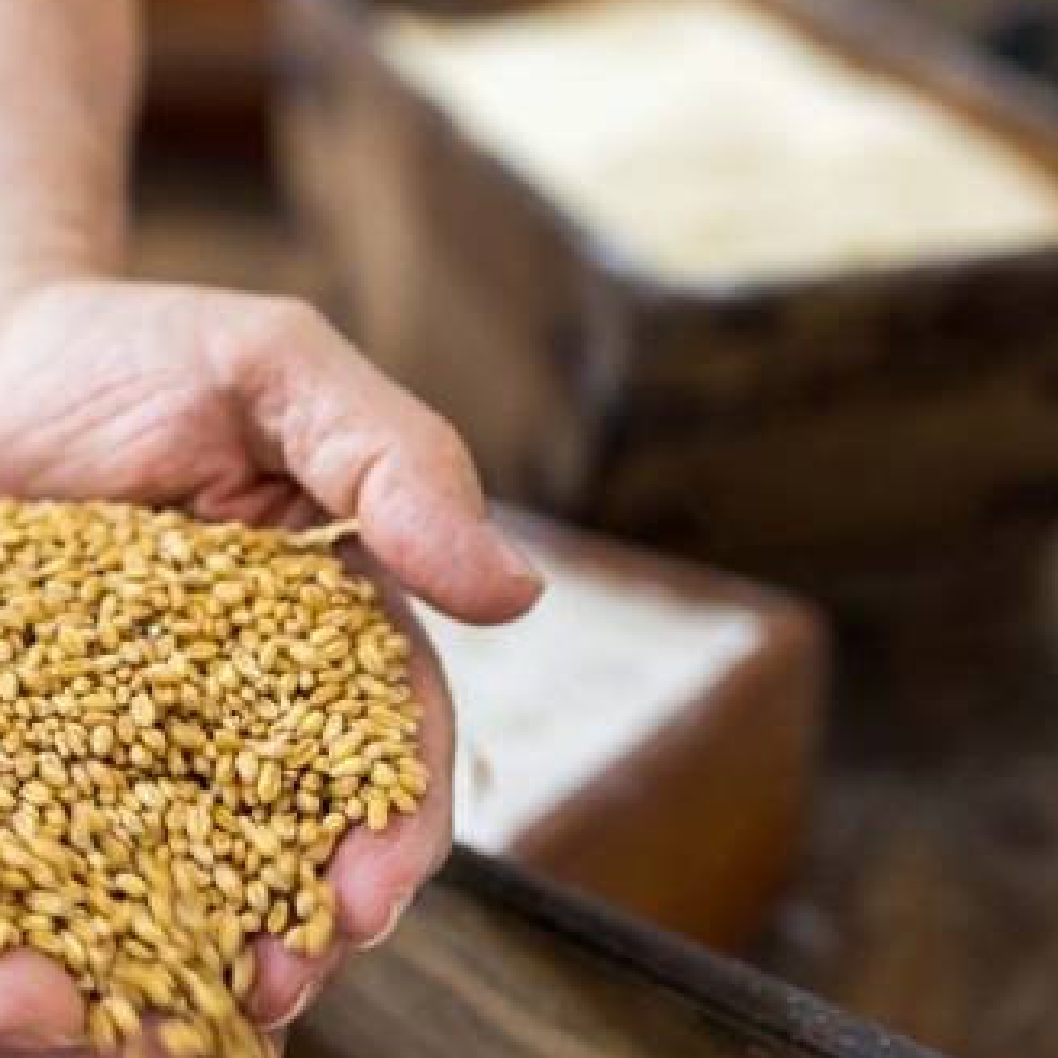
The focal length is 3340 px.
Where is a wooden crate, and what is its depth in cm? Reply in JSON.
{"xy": [640, 733], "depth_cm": 123.9}
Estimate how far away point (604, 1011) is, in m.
0.878
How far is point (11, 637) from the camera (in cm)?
89.4
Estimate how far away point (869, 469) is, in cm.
148.1
